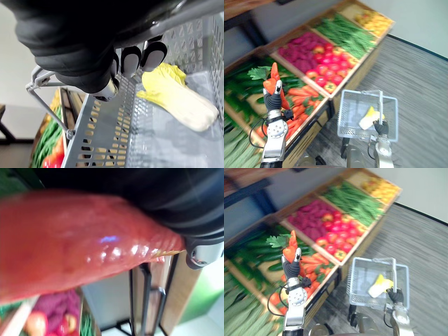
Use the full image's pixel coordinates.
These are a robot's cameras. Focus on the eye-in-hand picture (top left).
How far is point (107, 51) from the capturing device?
0.204 ft

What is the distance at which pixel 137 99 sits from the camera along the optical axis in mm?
356

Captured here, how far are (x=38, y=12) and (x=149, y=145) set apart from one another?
13.09 inches

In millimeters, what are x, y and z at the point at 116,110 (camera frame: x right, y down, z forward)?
(20, 61, 291)

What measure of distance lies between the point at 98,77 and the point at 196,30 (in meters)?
0.246

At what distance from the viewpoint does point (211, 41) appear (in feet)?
0.671

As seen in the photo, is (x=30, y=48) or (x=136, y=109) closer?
(x=30, y=48)

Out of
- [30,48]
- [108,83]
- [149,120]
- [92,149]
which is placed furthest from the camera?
[149,120]

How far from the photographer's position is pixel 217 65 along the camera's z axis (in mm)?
195

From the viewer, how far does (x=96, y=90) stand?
0.086 metres

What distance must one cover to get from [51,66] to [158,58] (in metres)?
0.091

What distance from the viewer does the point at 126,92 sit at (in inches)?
13.30

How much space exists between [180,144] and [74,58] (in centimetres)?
29.9

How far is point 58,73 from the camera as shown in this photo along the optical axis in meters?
0.073

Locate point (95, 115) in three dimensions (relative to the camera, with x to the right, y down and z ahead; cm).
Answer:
(-3.0, 6.2, 23.3)

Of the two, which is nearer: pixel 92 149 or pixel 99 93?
pixel 99 93

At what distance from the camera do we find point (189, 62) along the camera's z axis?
265 mm

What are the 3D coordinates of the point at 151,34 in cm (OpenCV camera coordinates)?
(2.5, -3.1, 6.1)

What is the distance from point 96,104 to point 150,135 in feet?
0.591

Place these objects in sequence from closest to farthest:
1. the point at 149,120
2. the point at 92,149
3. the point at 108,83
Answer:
the point at 108,83 < the point at 92,149 < the point at 149,120

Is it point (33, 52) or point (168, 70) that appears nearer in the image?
point (33, 52)

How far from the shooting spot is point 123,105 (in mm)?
318

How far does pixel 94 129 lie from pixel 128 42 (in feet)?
0.665
